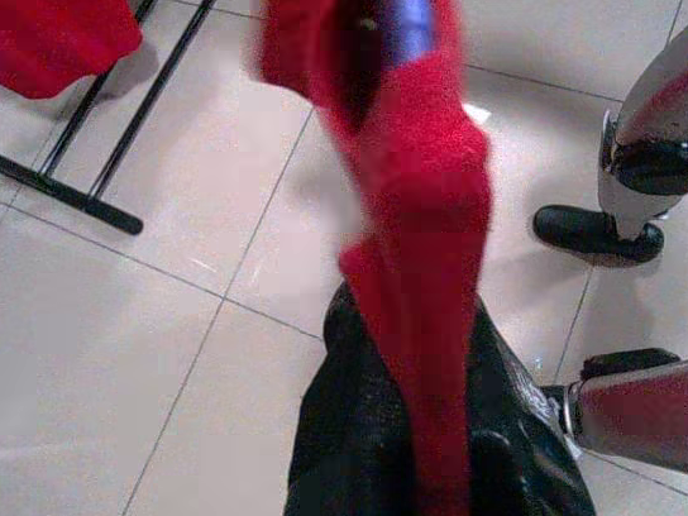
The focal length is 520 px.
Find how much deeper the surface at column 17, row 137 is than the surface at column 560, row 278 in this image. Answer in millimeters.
335 mm
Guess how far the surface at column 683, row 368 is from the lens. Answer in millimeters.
344 mm
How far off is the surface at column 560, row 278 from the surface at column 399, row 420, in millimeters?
769 mm
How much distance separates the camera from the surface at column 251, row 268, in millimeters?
899 mm
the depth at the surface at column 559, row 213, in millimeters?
765 mm
